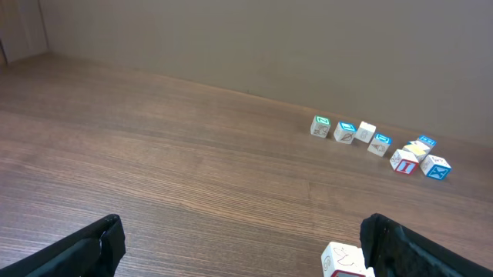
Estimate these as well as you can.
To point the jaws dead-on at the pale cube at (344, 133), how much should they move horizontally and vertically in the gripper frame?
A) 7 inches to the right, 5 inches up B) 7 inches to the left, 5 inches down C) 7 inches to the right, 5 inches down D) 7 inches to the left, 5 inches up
C) 7 inches to the right, 5 inches down
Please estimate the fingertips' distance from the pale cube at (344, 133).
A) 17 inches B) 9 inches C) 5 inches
A) 17 inches
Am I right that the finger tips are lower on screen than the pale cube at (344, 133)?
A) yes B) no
A) yes
